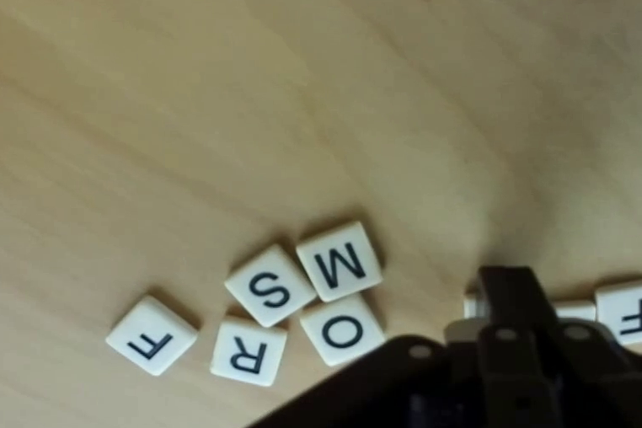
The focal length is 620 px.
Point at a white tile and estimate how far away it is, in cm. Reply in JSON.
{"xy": [339, 260], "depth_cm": 16.2}
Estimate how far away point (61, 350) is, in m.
0.177
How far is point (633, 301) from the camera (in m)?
0.171
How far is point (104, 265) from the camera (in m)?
0.166
